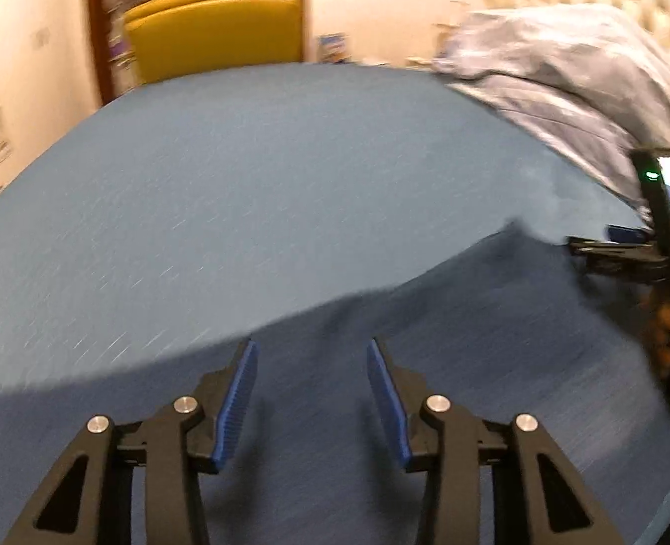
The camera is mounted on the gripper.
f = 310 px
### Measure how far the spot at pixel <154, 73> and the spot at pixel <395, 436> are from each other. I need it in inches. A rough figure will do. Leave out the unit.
65

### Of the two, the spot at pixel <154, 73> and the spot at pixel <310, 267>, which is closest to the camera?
spot at pixel <310, 267>

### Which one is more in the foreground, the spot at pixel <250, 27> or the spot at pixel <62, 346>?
spot at pixel <62, 346>

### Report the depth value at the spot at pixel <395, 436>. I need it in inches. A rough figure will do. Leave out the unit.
3

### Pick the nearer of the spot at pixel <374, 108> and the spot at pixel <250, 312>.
spot at pixel <250, 312>

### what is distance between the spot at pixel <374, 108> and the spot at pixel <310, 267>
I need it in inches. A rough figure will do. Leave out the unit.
22

